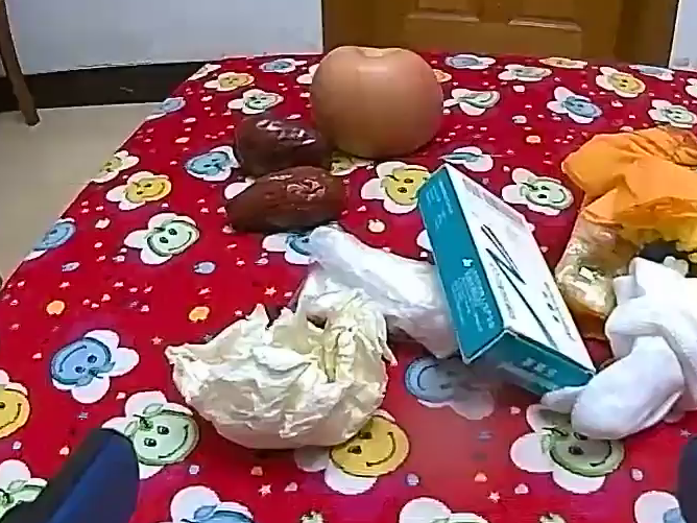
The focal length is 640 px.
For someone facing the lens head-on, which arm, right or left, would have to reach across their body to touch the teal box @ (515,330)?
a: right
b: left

a

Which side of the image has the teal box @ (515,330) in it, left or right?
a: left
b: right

b

